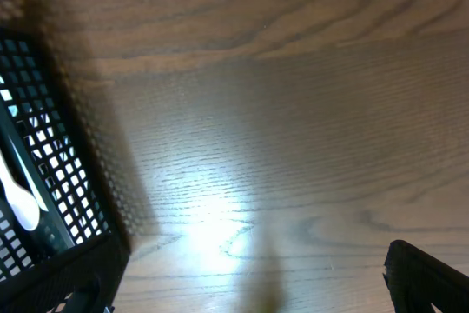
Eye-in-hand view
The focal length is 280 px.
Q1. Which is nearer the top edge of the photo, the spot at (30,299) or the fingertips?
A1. the fingertips

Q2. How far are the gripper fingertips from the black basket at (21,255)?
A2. 337 mm

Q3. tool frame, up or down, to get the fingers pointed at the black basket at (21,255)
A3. down

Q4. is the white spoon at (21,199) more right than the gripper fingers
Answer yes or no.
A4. no

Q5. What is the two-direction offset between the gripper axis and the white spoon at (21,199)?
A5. left by 248 mm and down by 96 mm

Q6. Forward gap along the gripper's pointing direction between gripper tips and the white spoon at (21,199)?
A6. 179 mm

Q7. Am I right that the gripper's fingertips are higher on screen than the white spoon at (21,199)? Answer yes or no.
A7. no

